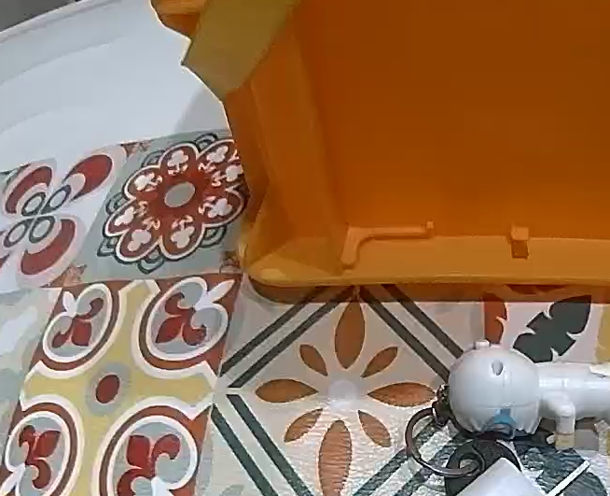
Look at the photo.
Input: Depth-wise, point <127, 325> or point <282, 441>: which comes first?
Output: Point <282, 441>.
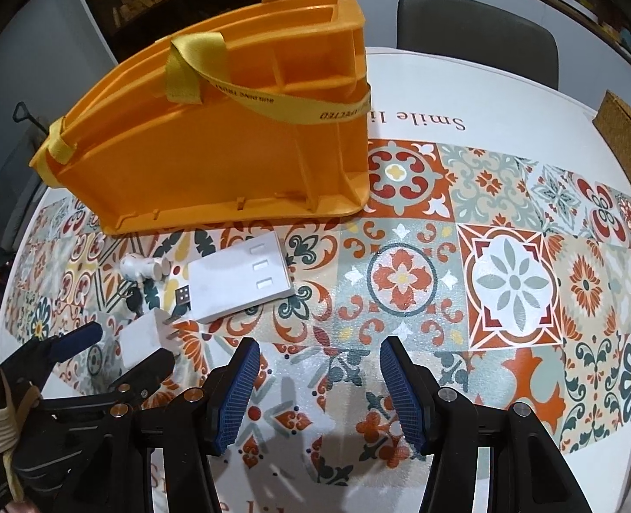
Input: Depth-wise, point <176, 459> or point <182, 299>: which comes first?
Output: Point <176, 459>.
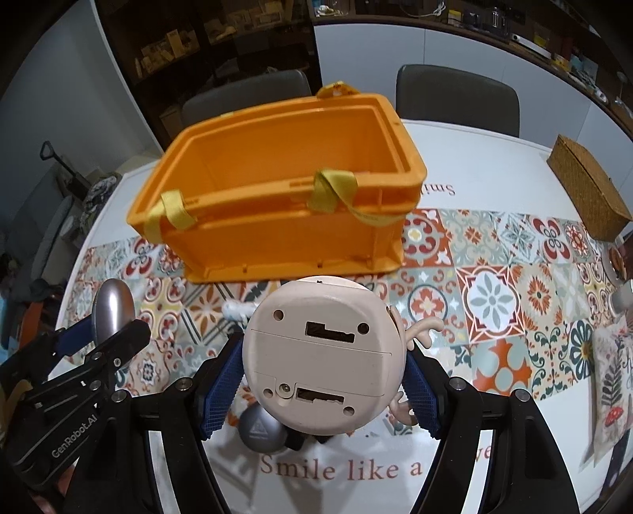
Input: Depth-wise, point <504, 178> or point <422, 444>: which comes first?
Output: Point <422, 444>.
